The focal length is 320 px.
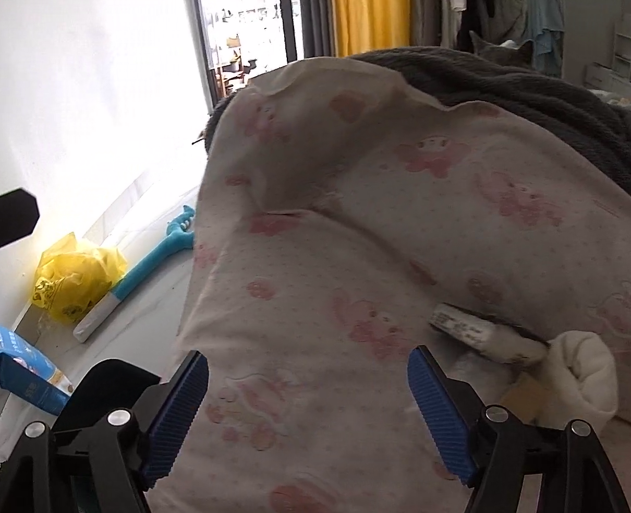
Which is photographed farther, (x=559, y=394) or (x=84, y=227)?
(x=84, y=227)

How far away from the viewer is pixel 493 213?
0.207m

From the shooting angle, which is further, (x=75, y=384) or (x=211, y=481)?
(x=75, y=384)

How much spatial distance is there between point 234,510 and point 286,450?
4.5cm

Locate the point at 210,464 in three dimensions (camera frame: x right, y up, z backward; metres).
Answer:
(-0.057, -0.114, -0.143)

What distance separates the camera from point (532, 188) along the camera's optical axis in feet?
0.650

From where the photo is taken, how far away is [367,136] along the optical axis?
280mm

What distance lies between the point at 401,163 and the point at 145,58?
5.462ft

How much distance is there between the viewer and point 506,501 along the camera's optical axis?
1.61 inches

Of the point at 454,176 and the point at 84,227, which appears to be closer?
the point at 454,176

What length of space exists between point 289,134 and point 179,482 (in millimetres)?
282

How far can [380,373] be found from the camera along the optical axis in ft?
0.615

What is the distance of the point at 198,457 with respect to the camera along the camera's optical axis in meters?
0.147

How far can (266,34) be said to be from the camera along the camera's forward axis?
245.3 cm

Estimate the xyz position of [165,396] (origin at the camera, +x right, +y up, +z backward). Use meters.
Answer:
(-0.043, -0.041, -0.079)

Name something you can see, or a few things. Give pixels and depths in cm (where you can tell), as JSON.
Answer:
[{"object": "crumpled white wad", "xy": [587, 372]}, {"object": "rolled printed wrapper", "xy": [485, 333], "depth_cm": 14.7}, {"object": "blue packet", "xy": [22, 364]}, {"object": "pink-patterned quilt", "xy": [360, 278], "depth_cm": 26.3}]

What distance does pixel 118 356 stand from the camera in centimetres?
71.1

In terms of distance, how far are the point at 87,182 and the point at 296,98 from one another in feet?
3.830
